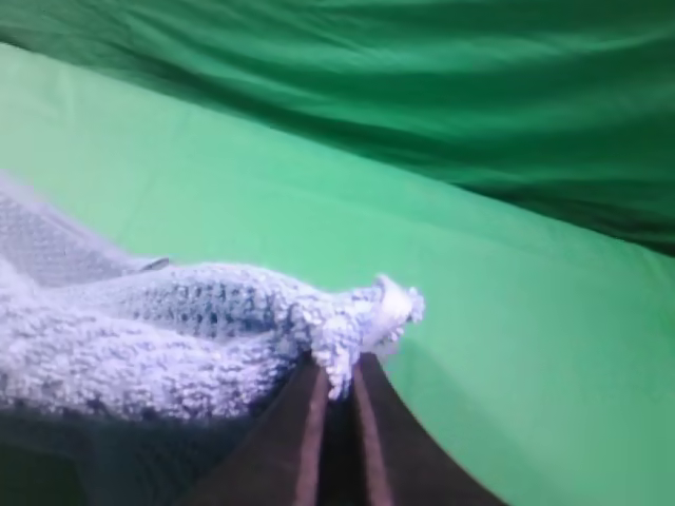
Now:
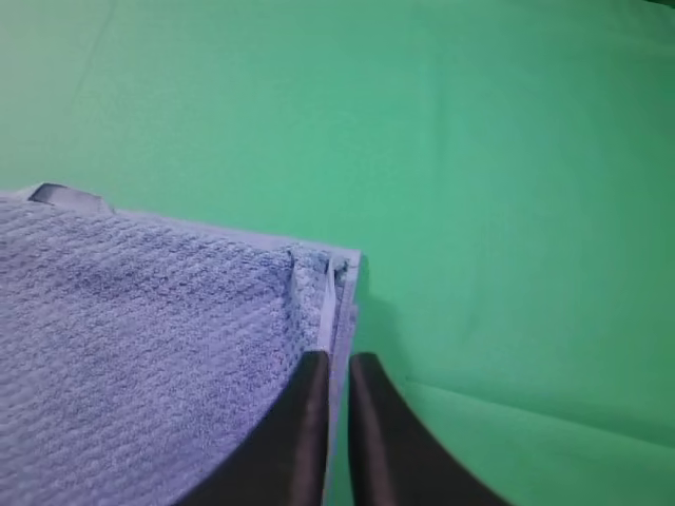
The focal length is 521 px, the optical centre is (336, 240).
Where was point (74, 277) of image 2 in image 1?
out of view
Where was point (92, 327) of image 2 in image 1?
out of view
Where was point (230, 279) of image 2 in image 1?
out of view
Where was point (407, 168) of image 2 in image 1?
hidden
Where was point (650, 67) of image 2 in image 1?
[629, 311]
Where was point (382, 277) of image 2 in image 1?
out of view
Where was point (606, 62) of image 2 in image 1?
[587, 303]
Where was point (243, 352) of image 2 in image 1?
out of view
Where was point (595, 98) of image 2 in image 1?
[576, 340]
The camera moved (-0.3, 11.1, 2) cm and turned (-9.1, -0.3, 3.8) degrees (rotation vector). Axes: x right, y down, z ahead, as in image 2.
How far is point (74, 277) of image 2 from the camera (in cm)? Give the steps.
Match in image 1: out of view, so can't triangulate
Depth by eye ≈ 32.2 cm
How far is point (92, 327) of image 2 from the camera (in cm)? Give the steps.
Match in image 1: out of view, so can't triangulate
Depth by eye ≈ 31.7 cm
